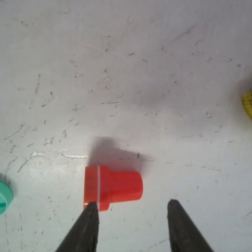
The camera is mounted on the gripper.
Input: Is the gripper going to be short of the red stamp at (112,188) even after moving 0.03 m in the direction it points? (Y/N)
Output: N
Input: Is the red stamp at (112,188) sitting left or right of the fingertips? Tell me briefly.
Output: Left, judging by the image.
